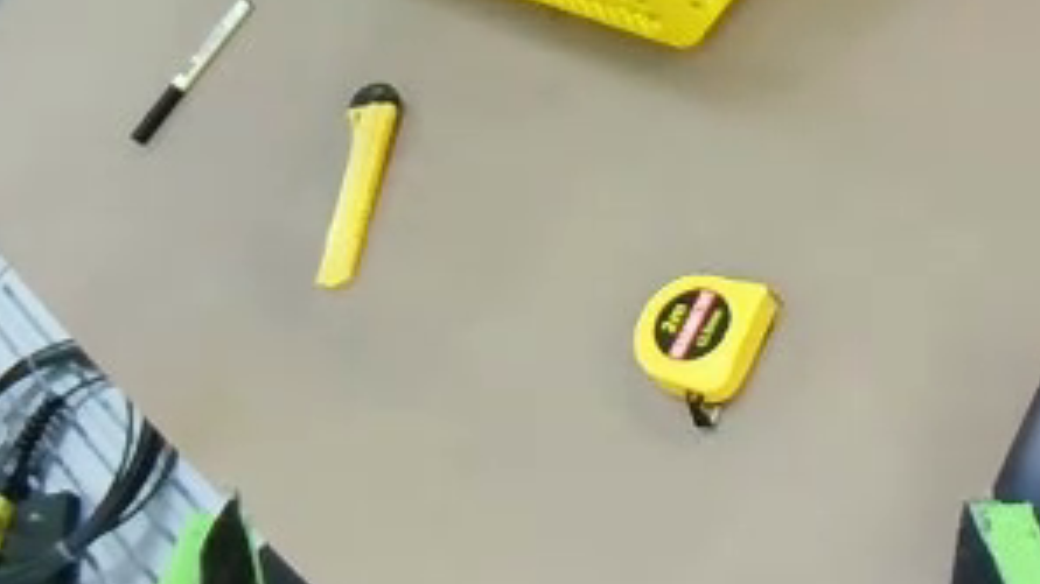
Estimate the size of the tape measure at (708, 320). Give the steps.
Real span ≈ 5.9 cm
Opposite edges: (672, 393), (728, 281)
Apparent span = √((728 − 672)² + (393 − 281)²) = 125 px
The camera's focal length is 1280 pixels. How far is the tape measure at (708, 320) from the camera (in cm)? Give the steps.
Distance = focal length × real span ÷ apparent span = 1280 × 5.9 ÷ 125 = 60.4 cm
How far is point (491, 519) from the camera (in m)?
0.639
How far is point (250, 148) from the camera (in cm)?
93.7
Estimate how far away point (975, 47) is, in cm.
65.1
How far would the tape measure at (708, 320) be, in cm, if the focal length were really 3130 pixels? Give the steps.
Distance = focal length × real span ÷ apparent span = 3130 × 5.9 ÷ 125 = 147.7 cm
